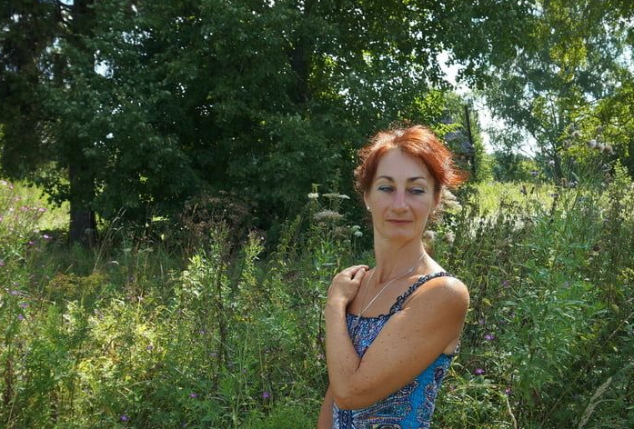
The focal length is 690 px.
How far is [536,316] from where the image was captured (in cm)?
312

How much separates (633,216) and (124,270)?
4844 mm

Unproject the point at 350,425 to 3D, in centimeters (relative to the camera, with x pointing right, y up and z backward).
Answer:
(10, -62, -201)

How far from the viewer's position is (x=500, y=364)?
356cm

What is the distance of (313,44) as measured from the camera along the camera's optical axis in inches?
483

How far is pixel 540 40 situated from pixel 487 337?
12120 millimetres

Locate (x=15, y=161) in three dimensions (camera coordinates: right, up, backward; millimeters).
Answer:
(-5753, 1021, -12792)

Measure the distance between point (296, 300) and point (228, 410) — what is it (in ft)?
3.22

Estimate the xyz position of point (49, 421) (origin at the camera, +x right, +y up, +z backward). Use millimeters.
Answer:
(-1557, -1205, -3858)

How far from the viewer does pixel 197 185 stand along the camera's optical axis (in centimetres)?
1143

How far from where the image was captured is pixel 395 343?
178cm

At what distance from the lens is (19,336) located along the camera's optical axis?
396cm

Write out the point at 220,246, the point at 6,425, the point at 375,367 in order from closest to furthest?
the point at 375,367
the point at 6,425
the point at 220,246

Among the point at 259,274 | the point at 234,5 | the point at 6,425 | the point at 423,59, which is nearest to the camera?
the point at 6,425

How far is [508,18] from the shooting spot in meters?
12.2

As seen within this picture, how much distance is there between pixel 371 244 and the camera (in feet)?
36.6

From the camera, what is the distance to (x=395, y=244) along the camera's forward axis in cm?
206

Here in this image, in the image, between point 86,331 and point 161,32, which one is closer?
point 86,331

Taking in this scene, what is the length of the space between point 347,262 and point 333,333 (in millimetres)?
3426

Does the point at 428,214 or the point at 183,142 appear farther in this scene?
the point at 183,142

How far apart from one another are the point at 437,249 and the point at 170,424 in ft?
6.28

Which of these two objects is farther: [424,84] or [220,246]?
[424,84]

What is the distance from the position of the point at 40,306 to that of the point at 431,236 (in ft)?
10.8
